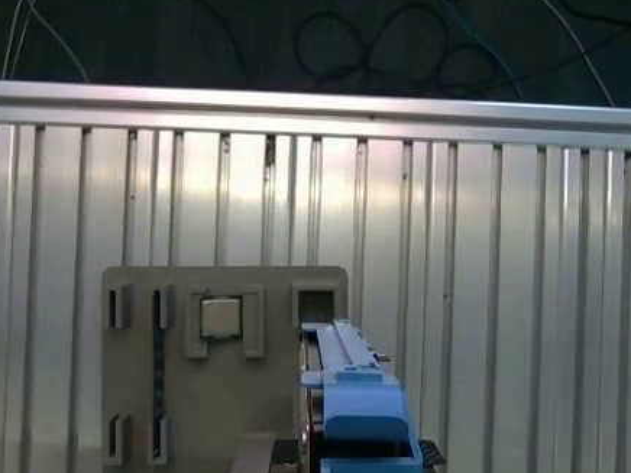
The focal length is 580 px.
Let me know the depth of the spot at (343, 28).
A: 75.1 centimetres B: 135.9 centimetres
B
depth from camera for the grey fixture tray seen at (222, 389)
A: 71.6 centimetres B: 48.2 centimetres C: 21.9 centimetres D: 32.5 centimetres
B
Need depth of the spot at (261, 128) from the camera.
A: 84.7 centimetres B: 50.1 centimetres
B
